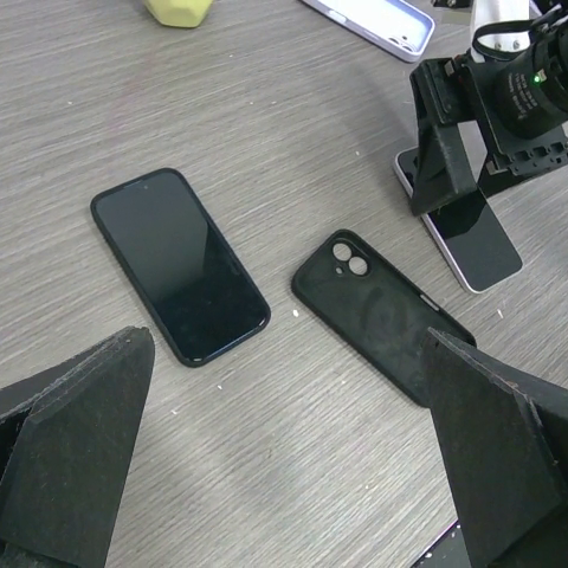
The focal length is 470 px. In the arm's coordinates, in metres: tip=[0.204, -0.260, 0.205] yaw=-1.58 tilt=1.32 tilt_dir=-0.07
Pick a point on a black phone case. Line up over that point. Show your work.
Black phone case: at (381, 314)
Spot straight below the gripper: (221, 427)
Gap right in the image ≈ 0.121 m
Gap up in the image ≈ 0.090 m
Image right, in the arm's axes = (cos(yaw), sin(yaw)) = (cos(-1.58), sin(-1.58)) = (-0.009, -1.000)
Image up, in the arm's axes = (-sin(yaw), cos(yaw)) = (1.000, -0.009)
Move = gap right · image right + gap up · image up = 0.121 · (-0.009, -1.000) + 0.090 · (1.000, -0.009) = (0.089, -0.122) m
Goal = tip + move = (0.204, -0.260) + (0.089, -0.122) = (0.293, -0.382) m
Length of the move = √(0.089² + (-0.122)²) = 0.151 m
Lined up before moving (within 0.02 m)? 0.151 ≥ 0.02, so no
